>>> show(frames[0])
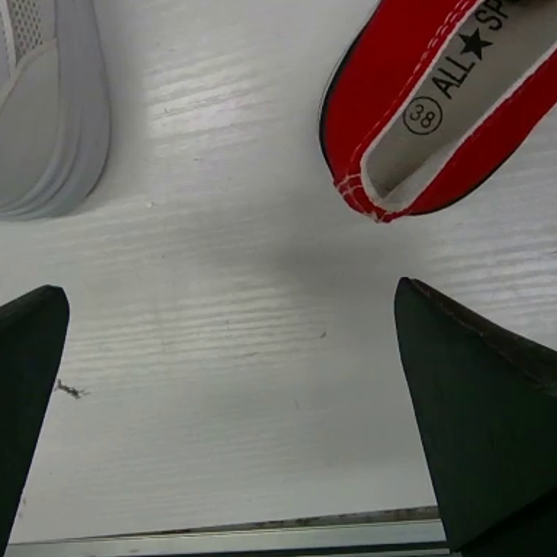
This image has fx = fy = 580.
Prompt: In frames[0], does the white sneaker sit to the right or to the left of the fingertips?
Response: left

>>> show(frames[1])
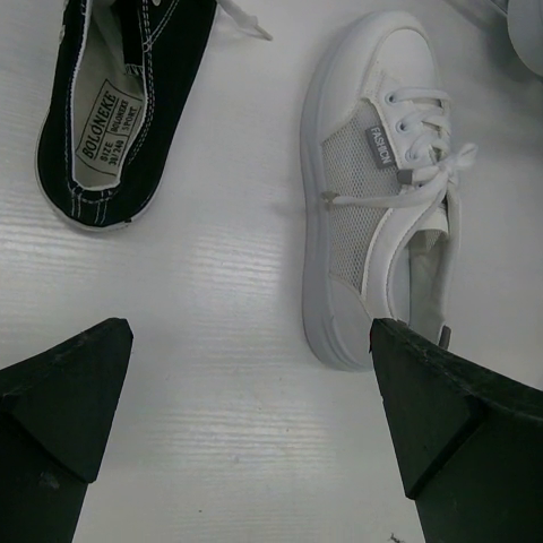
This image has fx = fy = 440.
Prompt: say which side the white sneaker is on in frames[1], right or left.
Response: right

